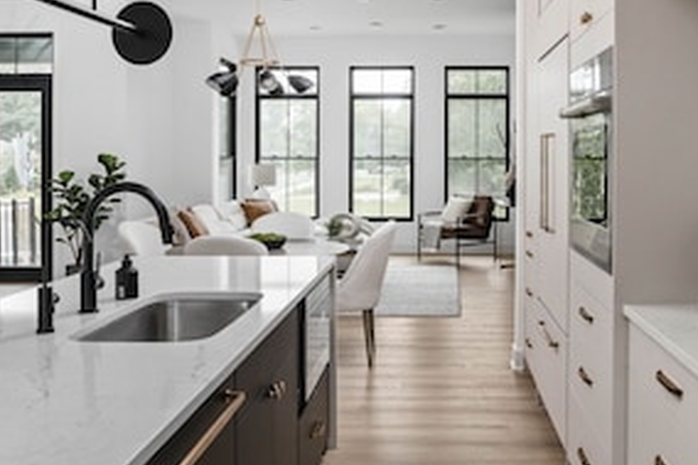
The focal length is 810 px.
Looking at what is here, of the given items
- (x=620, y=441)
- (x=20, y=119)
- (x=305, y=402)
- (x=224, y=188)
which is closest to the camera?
(x=620, y=441)

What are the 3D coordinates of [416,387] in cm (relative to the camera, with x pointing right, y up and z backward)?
(38, -85, -451)

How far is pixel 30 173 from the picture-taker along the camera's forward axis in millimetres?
8668

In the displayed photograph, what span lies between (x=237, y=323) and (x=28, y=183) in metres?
7.27

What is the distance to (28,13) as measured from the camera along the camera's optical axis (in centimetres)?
855

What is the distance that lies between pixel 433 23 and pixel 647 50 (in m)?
7.65

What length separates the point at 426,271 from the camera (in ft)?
29.3

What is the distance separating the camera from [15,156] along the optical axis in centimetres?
868

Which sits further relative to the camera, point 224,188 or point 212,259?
point 224,188

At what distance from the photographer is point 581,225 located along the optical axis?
2.67 m

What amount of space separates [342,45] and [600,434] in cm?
894

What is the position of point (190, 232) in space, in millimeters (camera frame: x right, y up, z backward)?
(-1286, 12, -6871)

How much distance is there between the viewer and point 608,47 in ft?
7.29

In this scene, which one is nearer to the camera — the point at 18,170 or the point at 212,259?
the point at 212,259

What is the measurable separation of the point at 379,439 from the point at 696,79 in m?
2.20

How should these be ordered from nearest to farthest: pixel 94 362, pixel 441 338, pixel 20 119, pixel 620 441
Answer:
1. pixel 94 362
2. pixel 620 441
3. pixel 441 338
4. pixel 20 119

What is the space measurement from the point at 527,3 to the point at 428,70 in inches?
246

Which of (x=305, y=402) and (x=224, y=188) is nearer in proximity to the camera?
(x=305, y=402)

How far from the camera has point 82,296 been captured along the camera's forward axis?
2195 millimetres

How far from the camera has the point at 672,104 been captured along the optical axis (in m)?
2.13

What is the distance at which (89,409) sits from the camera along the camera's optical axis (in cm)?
136

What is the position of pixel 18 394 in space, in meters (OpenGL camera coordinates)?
(-0.55, -0.27, -1.46)

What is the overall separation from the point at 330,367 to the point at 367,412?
568 mm
